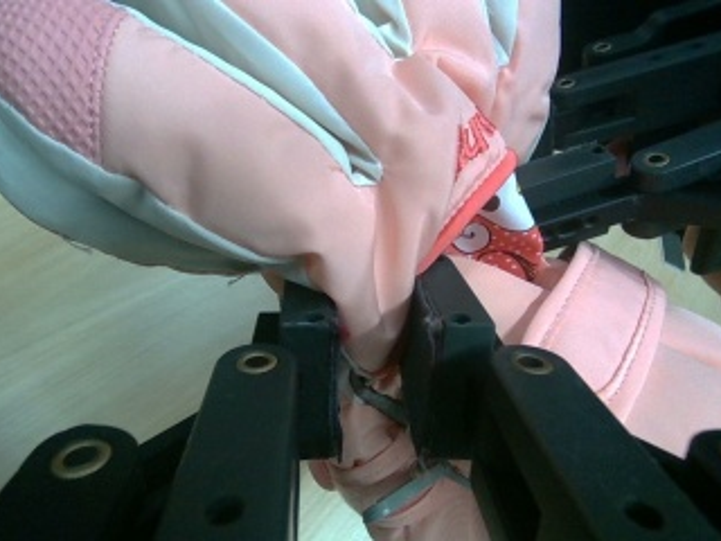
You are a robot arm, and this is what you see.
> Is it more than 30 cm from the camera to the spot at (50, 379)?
No
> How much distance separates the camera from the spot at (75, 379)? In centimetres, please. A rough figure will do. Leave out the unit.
24
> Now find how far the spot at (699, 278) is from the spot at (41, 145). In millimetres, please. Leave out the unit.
549
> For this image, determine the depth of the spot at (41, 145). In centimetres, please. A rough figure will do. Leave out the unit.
7
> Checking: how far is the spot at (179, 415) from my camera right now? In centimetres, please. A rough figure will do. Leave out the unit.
25
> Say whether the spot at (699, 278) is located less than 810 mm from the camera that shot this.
Yes
